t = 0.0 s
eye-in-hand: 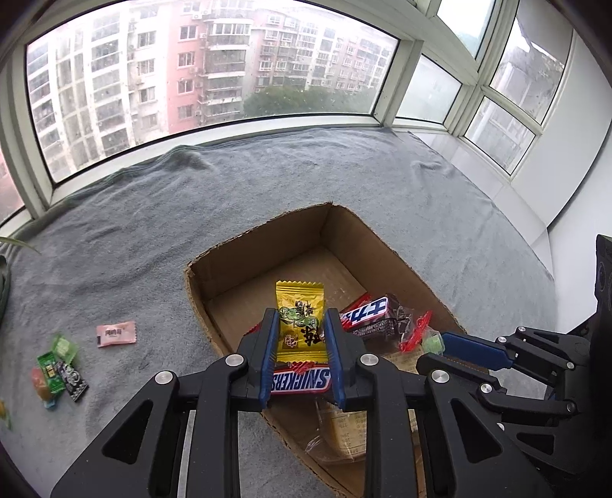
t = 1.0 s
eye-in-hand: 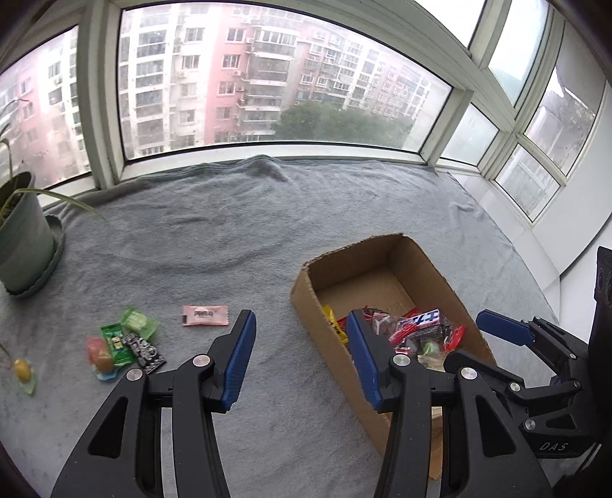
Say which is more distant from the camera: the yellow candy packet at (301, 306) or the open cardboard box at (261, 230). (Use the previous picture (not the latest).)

open cardboard box

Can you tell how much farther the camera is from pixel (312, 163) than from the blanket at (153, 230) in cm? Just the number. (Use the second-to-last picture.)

15.3

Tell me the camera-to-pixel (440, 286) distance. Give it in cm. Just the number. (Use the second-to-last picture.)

28.7

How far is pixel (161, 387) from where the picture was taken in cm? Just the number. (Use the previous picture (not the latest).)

5.9

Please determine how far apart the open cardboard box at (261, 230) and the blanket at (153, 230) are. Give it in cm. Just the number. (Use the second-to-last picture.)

15.7

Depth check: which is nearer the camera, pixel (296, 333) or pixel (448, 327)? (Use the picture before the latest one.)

pixel (296, 333)

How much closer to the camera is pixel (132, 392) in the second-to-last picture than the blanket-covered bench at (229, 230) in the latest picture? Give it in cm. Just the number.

16.8

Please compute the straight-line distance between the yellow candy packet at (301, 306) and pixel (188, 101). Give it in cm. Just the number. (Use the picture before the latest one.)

41.4

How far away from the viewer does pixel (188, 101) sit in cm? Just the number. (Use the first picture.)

32.1

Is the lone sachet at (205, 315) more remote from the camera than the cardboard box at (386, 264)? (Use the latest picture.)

no

